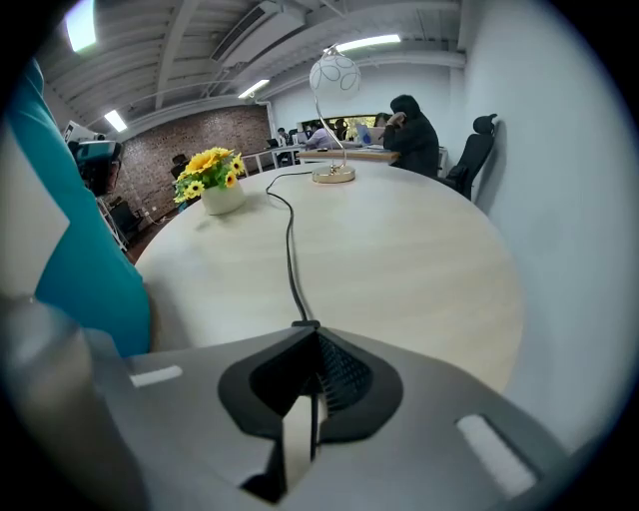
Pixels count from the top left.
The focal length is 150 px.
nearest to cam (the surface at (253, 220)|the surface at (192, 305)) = The surface at (192, 305).
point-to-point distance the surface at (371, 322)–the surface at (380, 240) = 0.127 m.
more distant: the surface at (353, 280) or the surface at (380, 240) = The surface at (380, 240).
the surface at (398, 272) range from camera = 0.164 m.
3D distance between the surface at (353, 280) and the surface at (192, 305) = 0.203 m.
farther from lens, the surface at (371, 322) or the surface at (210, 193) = The surface at (210, 193).
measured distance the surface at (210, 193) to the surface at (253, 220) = 0.158 m.
